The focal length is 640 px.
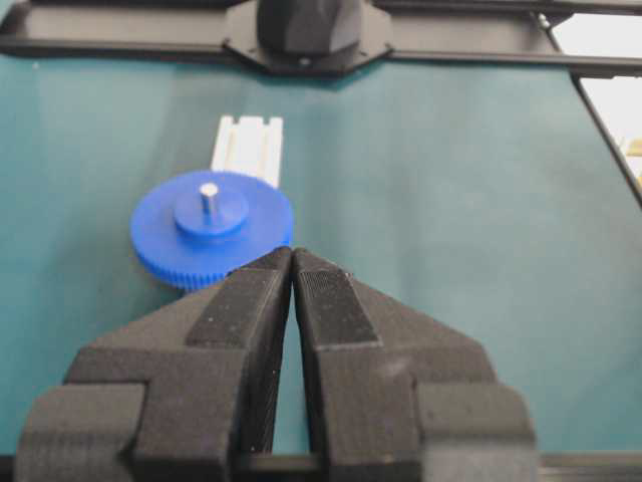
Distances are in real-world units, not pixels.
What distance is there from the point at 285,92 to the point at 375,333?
1.488 feet

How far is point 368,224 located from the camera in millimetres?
409

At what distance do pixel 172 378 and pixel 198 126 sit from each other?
1.384ft

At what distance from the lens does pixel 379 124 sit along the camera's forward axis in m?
0.499

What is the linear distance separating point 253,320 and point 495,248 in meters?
0.324

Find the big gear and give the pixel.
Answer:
(212, 240)

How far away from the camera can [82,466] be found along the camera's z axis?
71 millimetres

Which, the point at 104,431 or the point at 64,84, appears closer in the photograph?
the point at 104,431

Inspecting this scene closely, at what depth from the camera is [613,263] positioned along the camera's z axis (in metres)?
0.394

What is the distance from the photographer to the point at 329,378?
8.4 centimetres

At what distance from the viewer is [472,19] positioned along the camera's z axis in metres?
0.631

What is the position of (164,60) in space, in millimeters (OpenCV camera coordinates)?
(-126, -153, 553)

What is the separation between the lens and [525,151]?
18.97 inches

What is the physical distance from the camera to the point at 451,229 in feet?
1.346

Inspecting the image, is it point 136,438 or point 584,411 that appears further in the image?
point 584,411

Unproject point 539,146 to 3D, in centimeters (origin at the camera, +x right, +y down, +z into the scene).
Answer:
(17.6, -6.9, 48.8)

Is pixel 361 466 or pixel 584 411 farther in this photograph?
pixel 584 411

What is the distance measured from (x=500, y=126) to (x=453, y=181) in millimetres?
91
